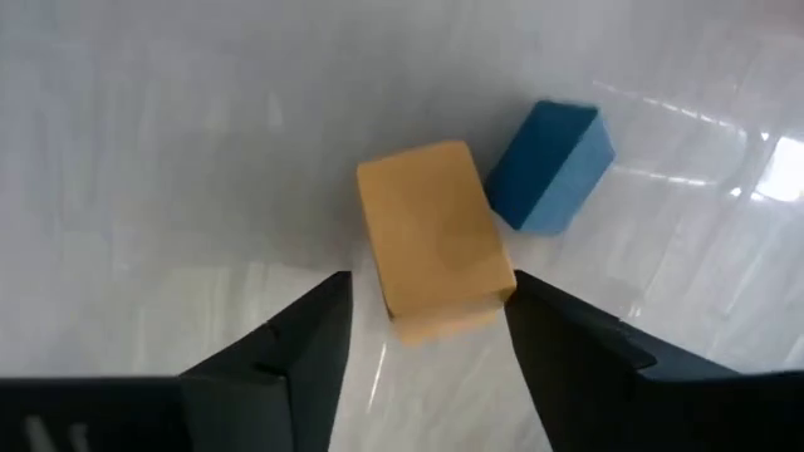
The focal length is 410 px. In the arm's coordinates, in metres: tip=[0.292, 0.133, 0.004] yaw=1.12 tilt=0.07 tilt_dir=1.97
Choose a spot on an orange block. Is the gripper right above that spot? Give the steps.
Orange block: at (432, 239)
Going straight down, the gripper lands at: (439, 292)
Error right in the image ≈ -0.003 m
Error up in the image ≈ 0.021 m
Image right, in the arm's axes = (cos(yaw), sin(yaw)) = (cos(1.12), sin(1.12)) = (0.436, 0.900)
Image up, in the arm's axes = (-sin(yaw), cos(yaw)) = (-0.900, 0.436)
Move = error right × image right + error up × image up = -0.003 × (0.436, 0.900) + 0.021 × (-0.900, 0.436) = (-0.020, 0.006) m
Goal = tip + move = (0.292, 0.133) + (-0.020, 0.006) = (0.272, 0.139) m
Length of the move = √((-0.020)² + 0.006²) = 0.021 m
Lined up (within 0.02 m)? 0.021 ≥ 0.02, so no
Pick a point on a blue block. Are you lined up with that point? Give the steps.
Blue block: at (550, 166)
Going straight down, the gripper lands at: (439, 292)
Error right in the image ≈ 0.025 m
Error up in the image ≈ 0.034 m
Image right, in the arm's axes = (cos(yaw), sin(yaw)) = (cos(1.12), sin(1.12)) = (0.436, 0.900)
Image up, in the arm's axes = (-sin(yaw), cos(yaw)) = (-0.900, 0.436)
Move = error right × image right + error up × image up = 0.025 × (0.436, 0.900) + 0.034 × (-0.900, 0.436) = (-0.020, 0.037) m
Goal = tip + move = (0.292, 0.133) + (-0.020, 0.037) = (0.272, 0.170) m
Length of the move = √((-0.020)² + 0.037²) = 0.042 m
Lined up (within 0.02 m)? 0.042 ≥ 0.02, so no
